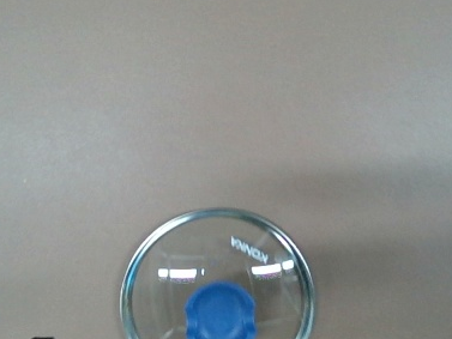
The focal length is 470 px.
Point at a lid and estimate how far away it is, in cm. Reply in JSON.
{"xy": [217, 302], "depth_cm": 36.2}
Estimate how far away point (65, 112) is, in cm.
40.5
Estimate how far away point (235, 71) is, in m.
0.411
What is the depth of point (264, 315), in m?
0.419
